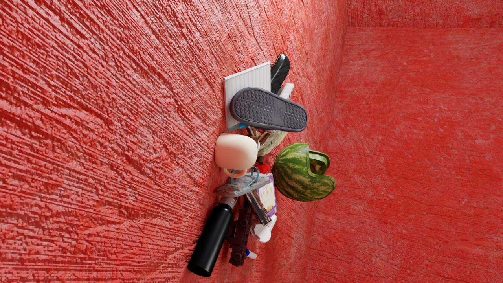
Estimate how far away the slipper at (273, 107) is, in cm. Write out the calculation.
Edge pixels: (231, 98), (306, 124)
Actual size across the view ~ 23.1 cm
Size in pixels = sqrt((306 - 231)**2 + (124 - 98)**2) = 79 px
Focal length ~ 360 px
Depth = focal length * actual size / size in pixels = 360 * 23.1 / 79 = 105.3 cm
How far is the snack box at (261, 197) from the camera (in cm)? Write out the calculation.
Edge pixels: (265, 173), (271, 216)
Actual size across the view ~ 15.0 cm
Size in pixels = sqrt((271 - 265)**2 + (216 - 173)**2) = 43 px
Depth = focal length * actual size / size in pixels = 360 * 15.0 / 43 = 125.6 cm
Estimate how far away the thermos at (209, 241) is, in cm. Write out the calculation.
Edge pixels: (228, 197), (197, 274)
Actual size across the view ~ 21.9 cm
Size in pixels = sqrt((228 - 197)**2 + (274 - 197)**2) = 83 px
Depth = focal length * actual size / size in pixels = 360 * 21.9 / 83 = 95.0 cm
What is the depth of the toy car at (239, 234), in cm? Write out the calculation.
Edge pixels: (243, 208), (234, 266)
Actual size across the view ~ 17.9 cm
Size in pixels = sqrt((243 - 234)**2 + (266 - 208)**2) = 59 px
Depth = focal length * actual size / size in pixels = 360 * 17.9 / 59 = 109.2 cm
